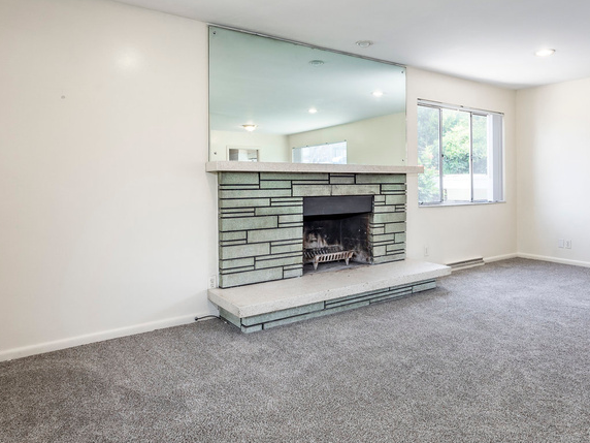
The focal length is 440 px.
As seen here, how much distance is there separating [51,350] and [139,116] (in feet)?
5.39

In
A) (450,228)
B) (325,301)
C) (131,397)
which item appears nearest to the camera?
(131,397)

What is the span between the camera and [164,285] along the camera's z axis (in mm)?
3473

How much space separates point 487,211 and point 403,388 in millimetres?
3926

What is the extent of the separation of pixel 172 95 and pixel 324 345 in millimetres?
2132

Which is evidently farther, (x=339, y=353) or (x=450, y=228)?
(x=450, y=228)

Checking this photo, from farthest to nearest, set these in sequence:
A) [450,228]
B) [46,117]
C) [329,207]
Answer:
1. [450,228]
2. [329,207]
3. [46,117]

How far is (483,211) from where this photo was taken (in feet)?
18.3

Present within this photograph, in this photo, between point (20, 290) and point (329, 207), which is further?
point (329, 207)

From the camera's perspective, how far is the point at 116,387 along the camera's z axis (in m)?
2.56

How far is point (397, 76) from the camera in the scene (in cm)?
461

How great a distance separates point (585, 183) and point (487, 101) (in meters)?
1.57

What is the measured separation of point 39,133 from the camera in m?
2.93

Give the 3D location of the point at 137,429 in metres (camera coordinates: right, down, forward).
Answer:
(-0.68, 0.90, 2.14)

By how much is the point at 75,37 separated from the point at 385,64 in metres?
2.90

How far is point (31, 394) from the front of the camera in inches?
99.2

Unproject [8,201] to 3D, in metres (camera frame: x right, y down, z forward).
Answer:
(-1.74, -0.14, 2.88)

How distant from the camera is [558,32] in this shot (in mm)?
3404

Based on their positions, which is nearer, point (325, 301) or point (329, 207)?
point (325, 301)

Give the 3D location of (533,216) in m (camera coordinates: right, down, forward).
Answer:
(3.27, -0.08, 5.77)

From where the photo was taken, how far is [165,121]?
3.36 meters

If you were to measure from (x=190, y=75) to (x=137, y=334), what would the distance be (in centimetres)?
195

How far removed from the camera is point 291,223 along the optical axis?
157 inches
